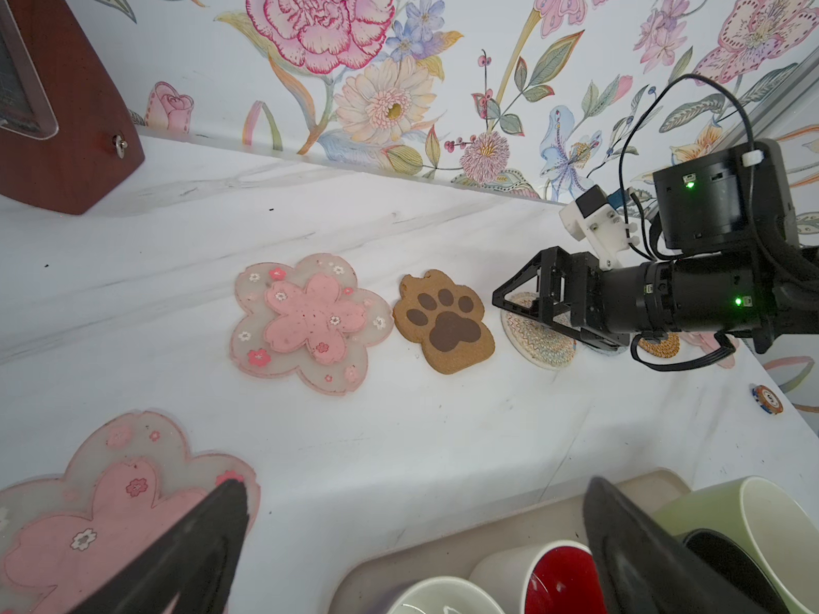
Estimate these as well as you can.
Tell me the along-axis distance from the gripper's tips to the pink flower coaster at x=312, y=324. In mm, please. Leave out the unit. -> 230
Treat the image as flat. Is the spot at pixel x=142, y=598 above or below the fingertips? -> Below.
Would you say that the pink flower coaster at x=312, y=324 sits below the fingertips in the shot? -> Nope.
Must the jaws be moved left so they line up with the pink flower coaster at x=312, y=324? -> Yep.
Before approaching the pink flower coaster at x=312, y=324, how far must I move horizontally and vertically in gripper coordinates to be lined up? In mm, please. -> left: 96, then down: 80
